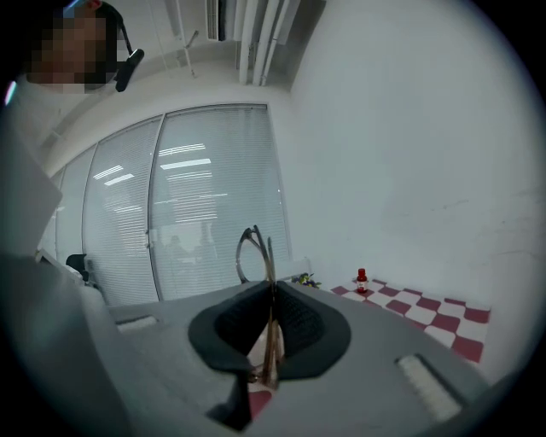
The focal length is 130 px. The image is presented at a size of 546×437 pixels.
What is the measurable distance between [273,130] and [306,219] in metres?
0.865

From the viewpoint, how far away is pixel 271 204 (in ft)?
3.229

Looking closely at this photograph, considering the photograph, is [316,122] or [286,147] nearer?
[316,122]

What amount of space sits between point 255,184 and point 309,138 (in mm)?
597

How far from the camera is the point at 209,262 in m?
0.842

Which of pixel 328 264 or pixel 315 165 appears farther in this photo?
pixel 315 165

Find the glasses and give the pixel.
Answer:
[254, 253]

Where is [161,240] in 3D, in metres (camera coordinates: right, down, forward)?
(-0.846, 0.165, 0.782)

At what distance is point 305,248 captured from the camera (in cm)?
96.3

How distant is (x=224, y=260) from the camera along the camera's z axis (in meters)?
0.865

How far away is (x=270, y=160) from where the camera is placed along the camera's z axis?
1.028m

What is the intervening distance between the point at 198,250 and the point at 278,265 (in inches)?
23.07

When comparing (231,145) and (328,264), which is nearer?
(328,264)

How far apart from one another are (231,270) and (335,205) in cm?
84.0

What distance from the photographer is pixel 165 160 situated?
2.780ft

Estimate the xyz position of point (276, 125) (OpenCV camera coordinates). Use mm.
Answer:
(27, -887, 1065)

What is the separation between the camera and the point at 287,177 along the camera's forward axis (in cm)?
100.9

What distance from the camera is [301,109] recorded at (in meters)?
0.993
